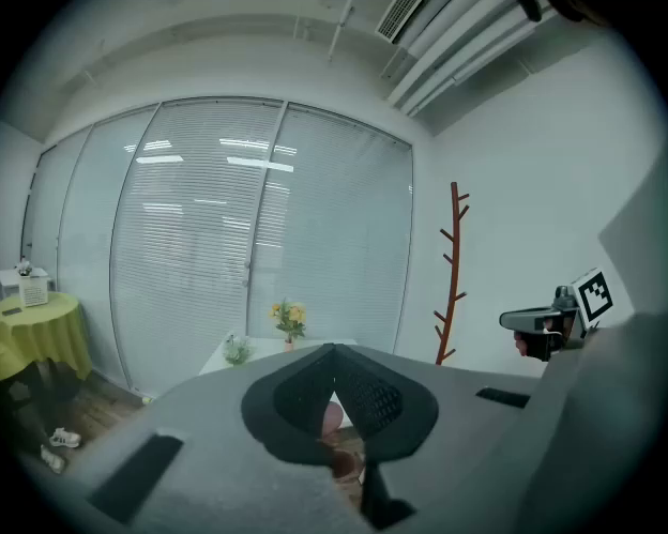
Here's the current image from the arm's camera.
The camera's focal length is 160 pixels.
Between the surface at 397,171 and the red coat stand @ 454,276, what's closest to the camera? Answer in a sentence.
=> In the comparison between the surface at 397,171 and the red coat stand @ 454,276, the closer to the camera is the red coat stand @ 454,276.
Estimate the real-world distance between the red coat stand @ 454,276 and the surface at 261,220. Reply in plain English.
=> Straight-line distance, the red coat stand @ 454,276 to the surface at 261,220: 42.8 in.
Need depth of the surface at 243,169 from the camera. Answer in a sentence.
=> The camera sees the surface at 243,169 at a depth of 32.1 in.
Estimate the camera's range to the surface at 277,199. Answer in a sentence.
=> From where the picture was taken, the surface at 277,199 is about 35.5 in away.
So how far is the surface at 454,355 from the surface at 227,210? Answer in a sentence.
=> The surface at 227,210 lies at a distance from the surface at 454,355 of about 65.0 in.
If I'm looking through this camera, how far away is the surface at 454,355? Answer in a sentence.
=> The surface at 454,355 has a depth from the camera of 32.2 in.
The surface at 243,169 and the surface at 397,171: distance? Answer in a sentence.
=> The surface at 243,169 and the surface at 397,171 are 44.7 in apart.
